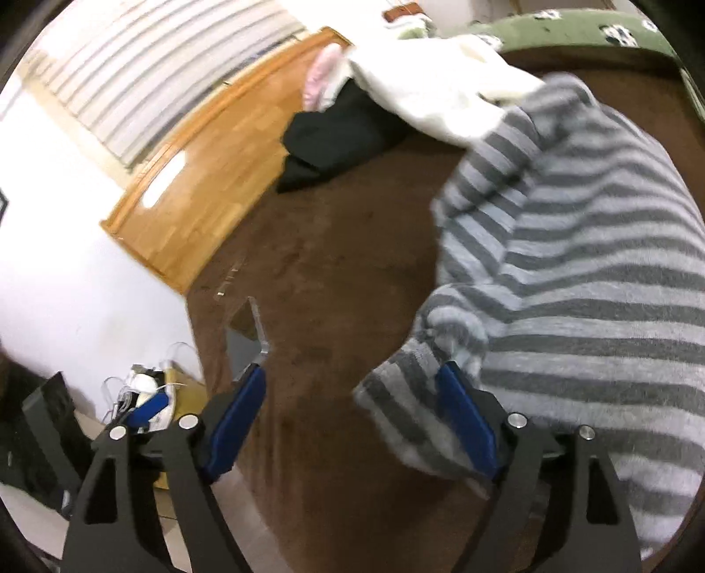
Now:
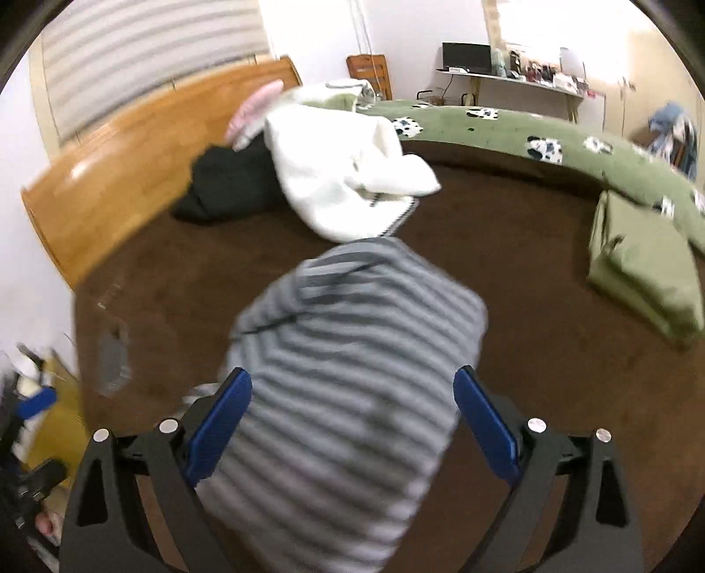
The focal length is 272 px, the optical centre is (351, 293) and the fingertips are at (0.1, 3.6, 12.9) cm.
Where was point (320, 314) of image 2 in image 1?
[554, 157]
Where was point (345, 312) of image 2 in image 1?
[585, 143]
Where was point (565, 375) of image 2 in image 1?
out of view
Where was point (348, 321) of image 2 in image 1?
[589, 157]
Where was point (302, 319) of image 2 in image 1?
[533, 171]
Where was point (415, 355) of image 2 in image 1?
[670, 180]
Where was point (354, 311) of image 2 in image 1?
[593, 142]
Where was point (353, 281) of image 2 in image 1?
[575, 113]
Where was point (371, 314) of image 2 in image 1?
[611, 143]
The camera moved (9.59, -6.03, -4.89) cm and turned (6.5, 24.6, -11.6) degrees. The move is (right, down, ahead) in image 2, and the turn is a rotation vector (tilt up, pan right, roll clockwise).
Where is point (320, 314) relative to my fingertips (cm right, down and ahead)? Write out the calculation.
Same point in image 1: (554, 157)
Lens distortion: too large to triangulate
Estimated depth ≈ 20.8 cm
Right of the camera = (x − centre x) × depth ÷ focal length = (320 − 351) × 20.8 ÷ 272 = -2.4 cm
Down from the camera = (y − centre y) × depth ÷ focal length = (314 − 293) × 20.8 ÷ 272 = 1.6 cm
Offset = (right, down, depth) − fingertips = (-2.4, 1.6, 20.8) − (0.1, 3.6, 12.9) = (-2.5, -2.0, 7.9) cm
Would closing now pinch that exact spot? no
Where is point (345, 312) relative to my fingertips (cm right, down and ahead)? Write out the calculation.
Same point in image 1: (585, 143)
Lens distortion: too large to triangulate
Estimated depth ≈ 19.9 cm
Right of the camera = (x − centre x) × depth ÷ focal length = (345 − 351) × 19.9 ÷ 272 = -0.4 cm
Down from the camera = (y − centre y) × depth ÷ focal length = (312 − 293) × 19.9 ÷ 272 = 1.4 cm
Offset = (right, down, depth) − fingertips = (-0.4, 1.4, 19.9) − (0.1, 3.6, 12.9) = (-0.5, -2.2, 7.0) cm
Would closing now pinch that exact spot? no
